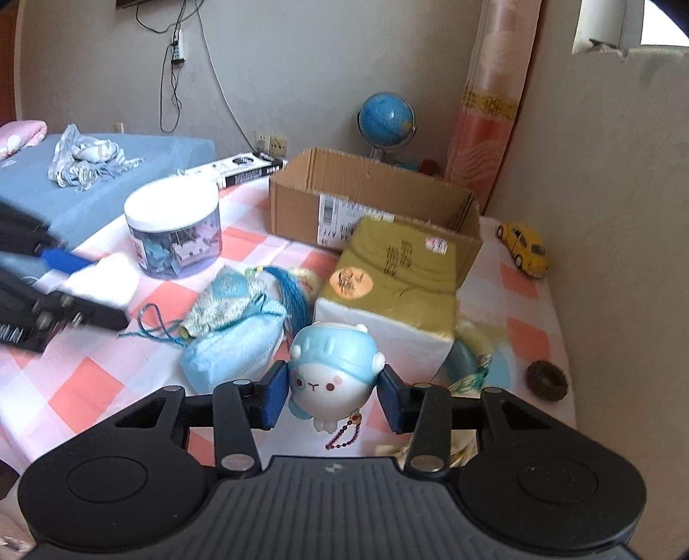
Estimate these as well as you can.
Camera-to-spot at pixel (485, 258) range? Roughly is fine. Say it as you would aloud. fifteen inches
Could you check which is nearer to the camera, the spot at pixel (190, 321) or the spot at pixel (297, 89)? the spot at pixel (190, 321)
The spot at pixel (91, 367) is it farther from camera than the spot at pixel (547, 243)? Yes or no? no
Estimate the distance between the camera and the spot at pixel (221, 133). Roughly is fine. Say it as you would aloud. fifty-four inches
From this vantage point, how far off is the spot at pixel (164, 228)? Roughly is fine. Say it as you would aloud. ten inches
